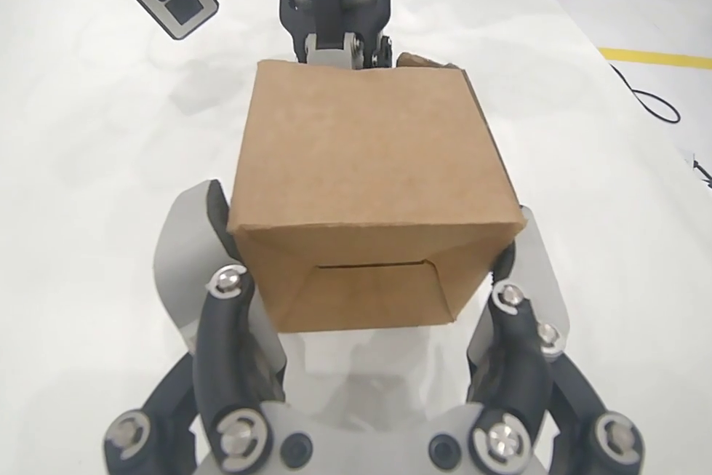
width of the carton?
roughly 3.1 inches
